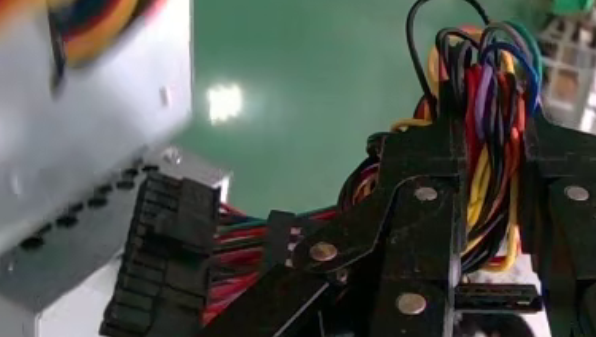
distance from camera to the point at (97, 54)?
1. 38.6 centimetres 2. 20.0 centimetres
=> 2. 20.0 centimetres
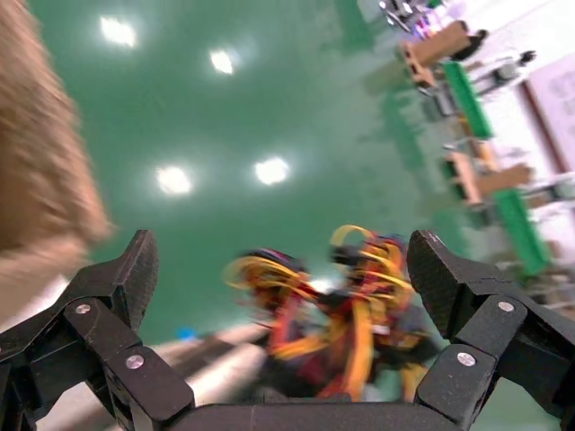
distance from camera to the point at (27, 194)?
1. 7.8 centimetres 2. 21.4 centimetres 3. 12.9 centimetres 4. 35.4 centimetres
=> 2. 21.4 centimetres
